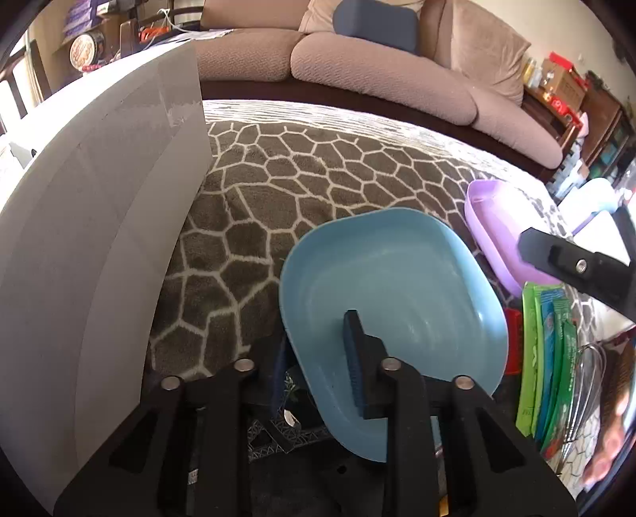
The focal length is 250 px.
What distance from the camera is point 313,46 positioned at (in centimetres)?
54.3

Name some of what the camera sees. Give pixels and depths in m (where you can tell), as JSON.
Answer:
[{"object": "blue dish", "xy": [397, 302], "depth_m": 0.133}, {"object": "white box", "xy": [99, 222]}]

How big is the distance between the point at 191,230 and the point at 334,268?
9.7 centimetres

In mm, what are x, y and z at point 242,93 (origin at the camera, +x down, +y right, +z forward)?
(-508, -232, 620)

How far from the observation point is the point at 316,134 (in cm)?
22.5

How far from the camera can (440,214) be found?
0.190m

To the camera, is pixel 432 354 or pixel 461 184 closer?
pixel 432 354

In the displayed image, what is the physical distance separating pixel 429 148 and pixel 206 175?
0.241m

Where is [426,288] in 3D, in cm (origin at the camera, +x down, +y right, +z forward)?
(2.0, 6.7, 13.9)

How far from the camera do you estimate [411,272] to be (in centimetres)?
14.2

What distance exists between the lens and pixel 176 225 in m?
0.127

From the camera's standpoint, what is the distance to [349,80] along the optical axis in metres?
0.576

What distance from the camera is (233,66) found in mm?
533

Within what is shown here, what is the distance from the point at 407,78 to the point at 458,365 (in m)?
0.765

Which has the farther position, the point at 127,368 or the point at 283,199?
the point at 283,199

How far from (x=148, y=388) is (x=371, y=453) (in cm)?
11.5

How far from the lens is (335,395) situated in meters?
0.102

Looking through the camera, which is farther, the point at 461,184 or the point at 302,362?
the point at 461,184
